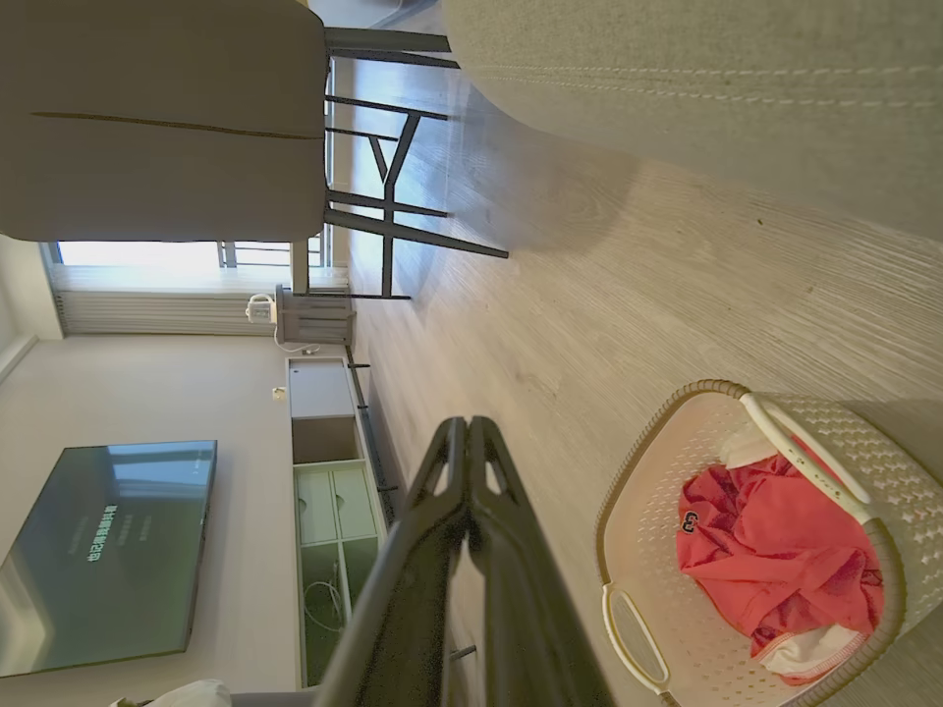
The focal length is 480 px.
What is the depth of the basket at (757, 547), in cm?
43.8
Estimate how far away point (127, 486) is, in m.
2.076
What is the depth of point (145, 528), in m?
1.905
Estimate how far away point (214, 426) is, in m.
2.555
